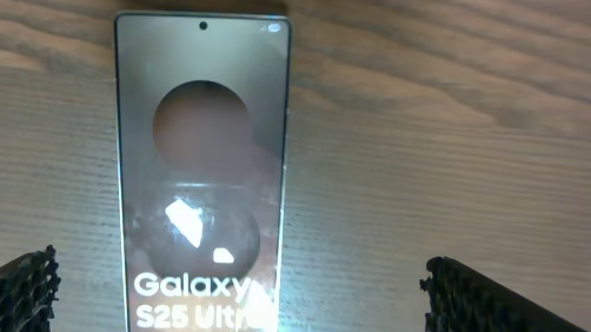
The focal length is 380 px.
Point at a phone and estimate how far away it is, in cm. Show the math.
Location: (201, 60)
Edges: (120, 176), (283, 176)
Apparent size = 283 - 120 = 163 px
Physical size ~ 7.5 cm
Distance from the camera = focal length * physical size / apparent size = 380 * 7.5 / 163 = 17.5 cm
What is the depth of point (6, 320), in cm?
7.6
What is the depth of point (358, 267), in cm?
20.6
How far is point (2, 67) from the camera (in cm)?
17.1
